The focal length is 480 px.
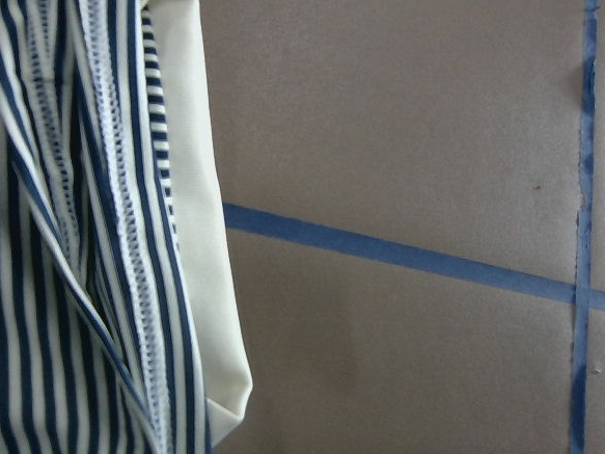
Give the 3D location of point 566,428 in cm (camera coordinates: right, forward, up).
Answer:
(13.1, 24.0, -10.0)

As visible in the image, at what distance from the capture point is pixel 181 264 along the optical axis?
0.17m

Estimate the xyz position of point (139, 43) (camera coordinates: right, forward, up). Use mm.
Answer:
(-56, 164, 63)

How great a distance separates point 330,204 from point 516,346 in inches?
4.63

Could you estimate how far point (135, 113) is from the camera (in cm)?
16.2

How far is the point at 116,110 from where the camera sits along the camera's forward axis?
6.24 inches

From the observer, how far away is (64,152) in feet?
0.51

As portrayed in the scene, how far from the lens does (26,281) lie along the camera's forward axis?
0.15 metres

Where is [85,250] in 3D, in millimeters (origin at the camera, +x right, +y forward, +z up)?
(-71, 156, -8)

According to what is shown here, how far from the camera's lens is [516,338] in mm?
237

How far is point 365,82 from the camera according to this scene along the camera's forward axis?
226mm

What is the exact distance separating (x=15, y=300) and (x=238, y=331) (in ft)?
0.25

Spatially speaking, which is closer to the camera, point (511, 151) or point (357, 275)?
point (357, 275)

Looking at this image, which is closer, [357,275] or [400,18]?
[357,275]

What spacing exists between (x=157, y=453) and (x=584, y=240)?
0.24 meters

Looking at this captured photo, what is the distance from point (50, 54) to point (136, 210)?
5.8 centimetres

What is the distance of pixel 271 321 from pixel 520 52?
0.666 feet

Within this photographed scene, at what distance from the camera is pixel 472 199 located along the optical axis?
23.9cm

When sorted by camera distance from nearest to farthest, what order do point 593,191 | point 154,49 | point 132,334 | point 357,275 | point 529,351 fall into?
point 132,334 → point 154,49 → point 357,275 → point 529,351 → point 593,191

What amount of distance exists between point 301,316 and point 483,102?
14.9cm

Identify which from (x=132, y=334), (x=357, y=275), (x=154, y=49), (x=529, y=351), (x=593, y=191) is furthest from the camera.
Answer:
(x=593, y=191)

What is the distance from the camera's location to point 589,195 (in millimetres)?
270

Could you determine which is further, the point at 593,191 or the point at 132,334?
the point at 593,191
